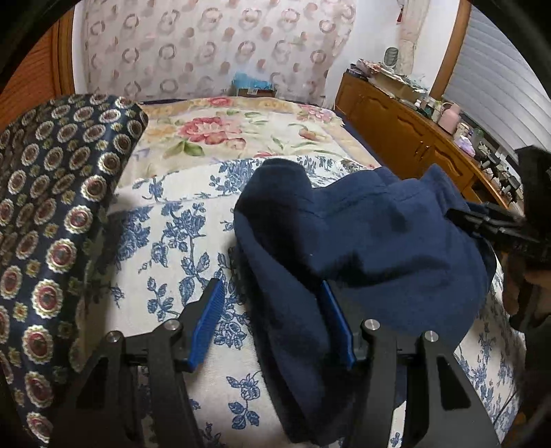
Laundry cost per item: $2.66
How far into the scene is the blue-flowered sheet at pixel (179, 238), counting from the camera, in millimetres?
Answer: 144 mm
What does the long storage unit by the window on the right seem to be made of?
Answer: It seems to be made of brown wood.
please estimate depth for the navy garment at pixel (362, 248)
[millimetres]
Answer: 118 mm
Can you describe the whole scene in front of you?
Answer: I'm looking at a bedroom where a dark blue piece of fabric is held up over a bed with floral bedding. A patterned dark panel stands on the left, and a wooden cabinet with many small items on top runs along the right by a window with blinds. Black gripper fingers show at the bottom, and another black device held by a hand is at the right edge.
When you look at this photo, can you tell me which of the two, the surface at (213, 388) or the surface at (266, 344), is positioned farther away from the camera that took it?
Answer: the surface at (266, 344)
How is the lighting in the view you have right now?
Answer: Bright and clear
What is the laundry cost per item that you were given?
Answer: The laundry cost per item is $2.66.
